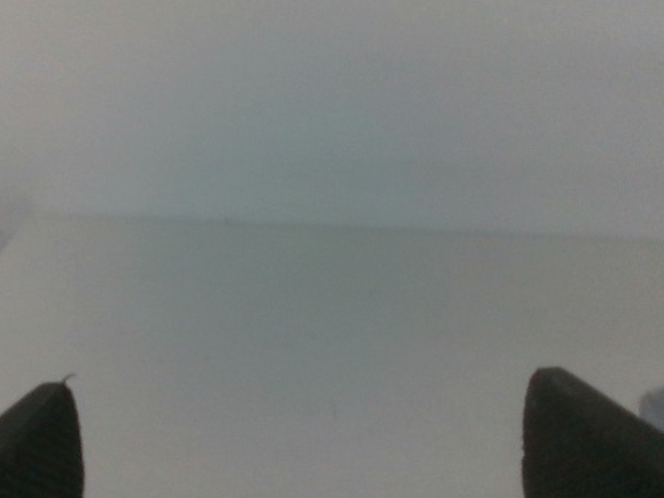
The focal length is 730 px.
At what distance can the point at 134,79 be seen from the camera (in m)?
0.59

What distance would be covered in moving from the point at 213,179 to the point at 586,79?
1.055 ft

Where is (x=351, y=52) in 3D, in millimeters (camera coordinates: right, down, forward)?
(15, -159, 587)

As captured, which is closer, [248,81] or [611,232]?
[248,81]

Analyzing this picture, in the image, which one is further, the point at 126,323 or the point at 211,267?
the point at 211,267

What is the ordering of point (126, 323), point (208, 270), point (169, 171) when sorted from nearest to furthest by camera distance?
point (126, 323) → point (208, 270) → point (169, 171)

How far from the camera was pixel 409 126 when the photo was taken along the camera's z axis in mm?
619

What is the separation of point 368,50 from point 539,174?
189mm

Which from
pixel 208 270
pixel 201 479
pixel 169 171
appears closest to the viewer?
pixel 201 479

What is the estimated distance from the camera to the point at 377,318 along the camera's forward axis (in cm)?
50.8

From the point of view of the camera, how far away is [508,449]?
0.40 metres

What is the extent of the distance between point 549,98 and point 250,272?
0.29 metres

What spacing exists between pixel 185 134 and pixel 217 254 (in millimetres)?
111

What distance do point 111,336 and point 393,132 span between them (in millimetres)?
295

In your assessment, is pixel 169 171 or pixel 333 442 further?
pixel 169 171

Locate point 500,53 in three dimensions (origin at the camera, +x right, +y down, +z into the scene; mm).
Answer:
(136, -158, 597)

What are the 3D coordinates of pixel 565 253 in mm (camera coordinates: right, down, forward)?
(197, 3, 631)

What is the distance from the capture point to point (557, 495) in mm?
109

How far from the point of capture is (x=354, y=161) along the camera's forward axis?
63.0cm

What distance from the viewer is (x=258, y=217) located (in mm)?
647

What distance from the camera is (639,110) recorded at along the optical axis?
24.73 inches

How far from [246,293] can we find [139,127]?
185 mm

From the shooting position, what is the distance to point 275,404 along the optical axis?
0.42m
